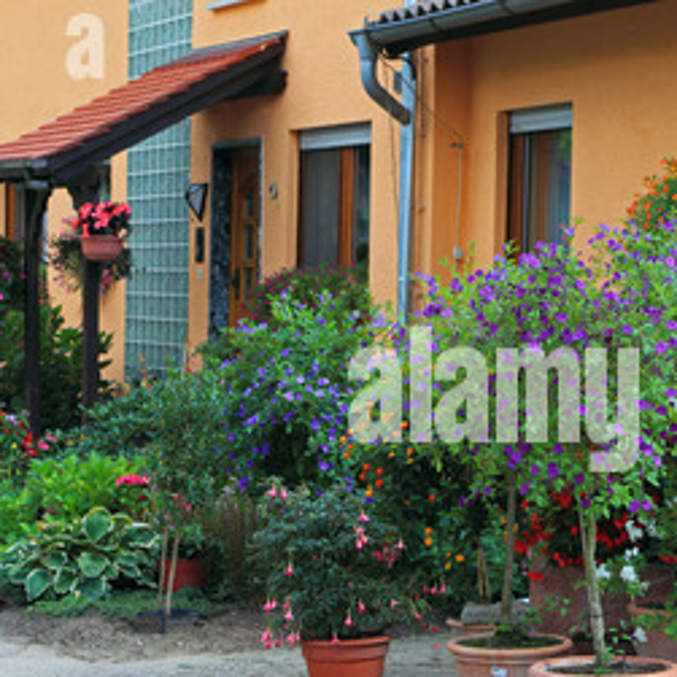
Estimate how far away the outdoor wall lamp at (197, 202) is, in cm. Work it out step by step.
Edges: (201, 182), (196, 221)
Real size ≈ 36.7 cm
Size in the image = √((201 − 196)² + (221 − 182)²) = 39 px
Focal length ≈ 1620 px
Distance = focal length × real size / size in the image = 1620 × 36.7 / 39 = 1524.5 cm
